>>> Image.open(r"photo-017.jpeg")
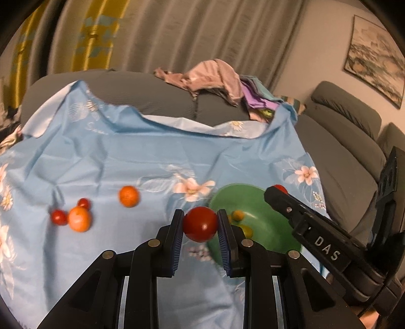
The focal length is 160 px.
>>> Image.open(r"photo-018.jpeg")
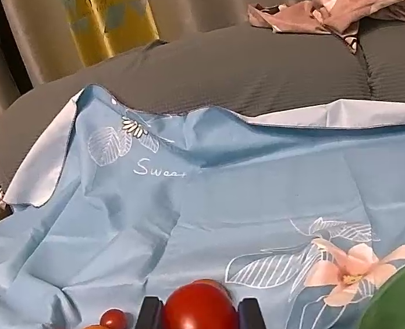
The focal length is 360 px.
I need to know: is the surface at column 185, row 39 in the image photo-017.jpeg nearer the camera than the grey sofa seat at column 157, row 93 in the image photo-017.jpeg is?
no
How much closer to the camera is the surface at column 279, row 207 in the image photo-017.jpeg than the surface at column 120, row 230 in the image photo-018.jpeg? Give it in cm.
33.5cm
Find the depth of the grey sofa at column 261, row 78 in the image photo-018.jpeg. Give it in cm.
56.8cm
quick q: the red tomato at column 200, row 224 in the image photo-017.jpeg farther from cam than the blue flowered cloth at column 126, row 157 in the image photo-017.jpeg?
no
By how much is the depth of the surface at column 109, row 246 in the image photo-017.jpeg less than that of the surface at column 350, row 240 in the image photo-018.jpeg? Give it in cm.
12.2cm
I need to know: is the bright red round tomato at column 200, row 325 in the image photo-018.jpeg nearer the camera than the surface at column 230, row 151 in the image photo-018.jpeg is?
yes
